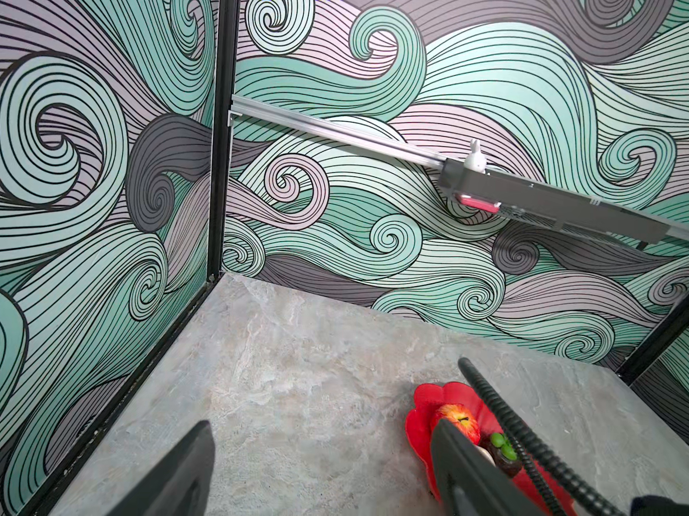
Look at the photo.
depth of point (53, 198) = 0.281 m
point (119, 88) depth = 0.339 m
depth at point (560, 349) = 0.891 m
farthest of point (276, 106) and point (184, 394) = Point (276, 106)
